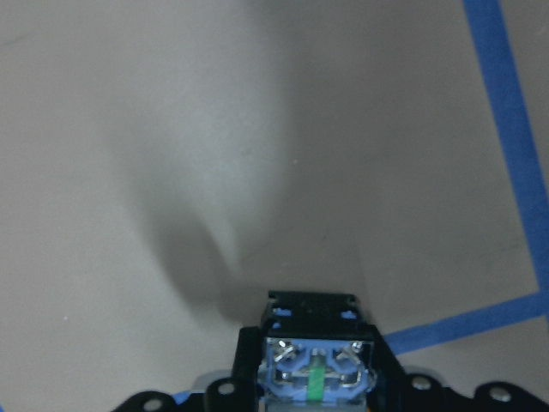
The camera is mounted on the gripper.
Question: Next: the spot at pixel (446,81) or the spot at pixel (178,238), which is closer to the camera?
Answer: The spot at pixel (446,81)

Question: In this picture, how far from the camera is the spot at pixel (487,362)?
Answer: ~15.4cm

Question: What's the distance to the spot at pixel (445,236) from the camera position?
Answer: ~14.2cm

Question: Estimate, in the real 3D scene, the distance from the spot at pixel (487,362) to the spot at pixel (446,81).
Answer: ~10.8cm

